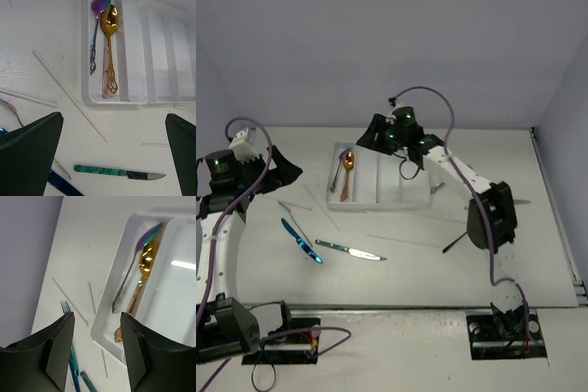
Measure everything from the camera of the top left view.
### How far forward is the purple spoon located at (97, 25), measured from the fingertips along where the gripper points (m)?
0.296 m

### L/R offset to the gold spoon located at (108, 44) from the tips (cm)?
2.3 cm to the left

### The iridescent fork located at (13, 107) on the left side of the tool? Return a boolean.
true

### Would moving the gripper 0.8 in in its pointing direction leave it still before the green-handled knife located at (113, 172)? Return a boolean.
true

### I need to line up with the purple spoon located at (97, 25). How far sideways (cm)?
4.9 cm to the left

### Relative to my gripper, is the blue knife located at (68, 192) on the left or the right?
left

